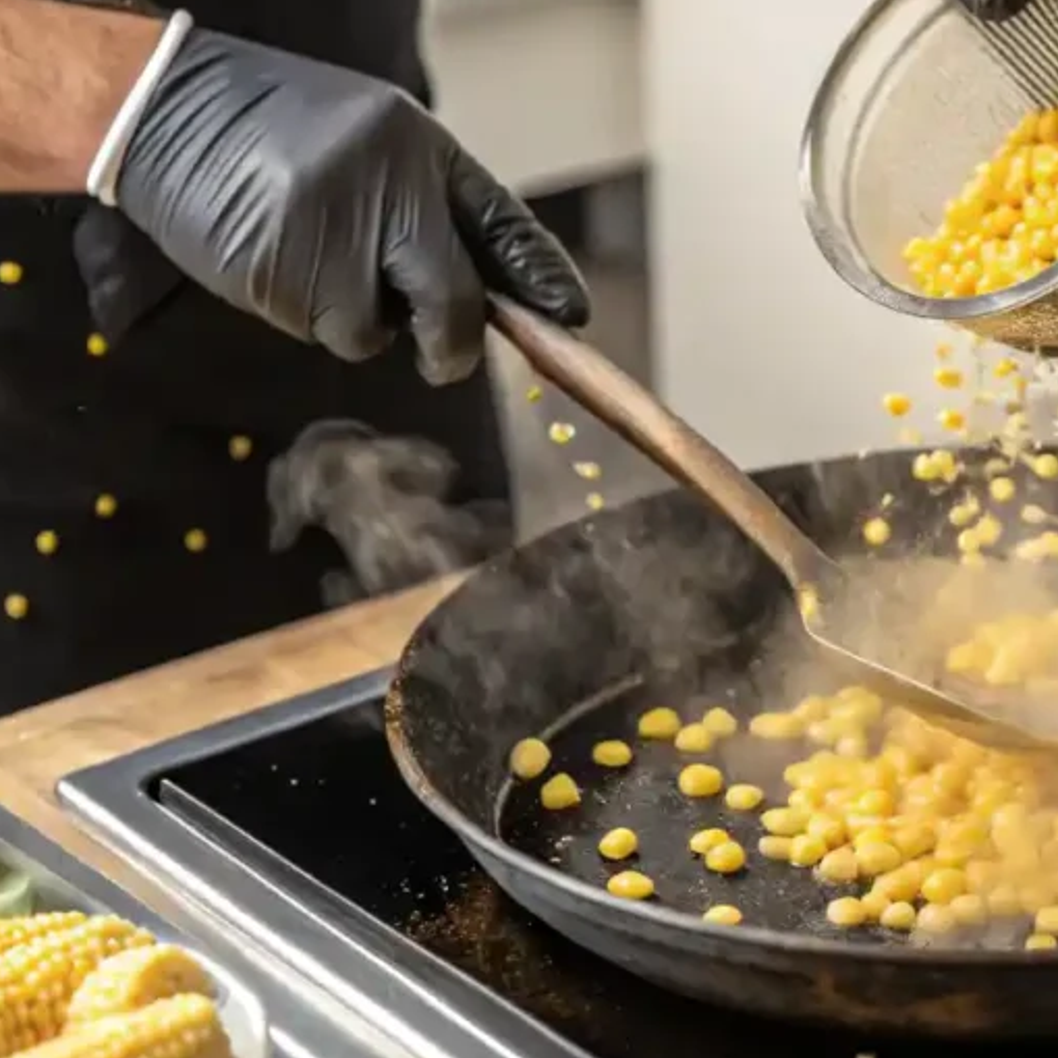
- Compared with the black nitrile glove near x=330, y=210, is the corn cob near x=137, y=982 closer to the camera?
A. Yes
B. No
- A
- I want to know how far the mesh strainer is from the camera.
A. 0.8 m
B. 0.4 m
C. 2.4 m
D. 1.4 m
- D
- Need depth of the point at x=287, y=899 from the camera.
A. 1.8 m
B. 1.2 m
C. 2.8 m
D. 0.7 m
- B
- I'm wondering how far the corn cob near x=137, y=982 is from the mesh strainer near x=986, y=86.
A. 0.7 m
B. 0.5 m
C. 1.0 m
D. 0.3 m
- B
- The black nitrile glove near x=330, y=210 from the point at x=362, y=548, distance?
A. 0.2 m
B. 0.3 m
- B
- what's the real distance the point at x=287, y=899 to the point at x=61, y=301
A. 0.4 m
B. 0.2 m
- A
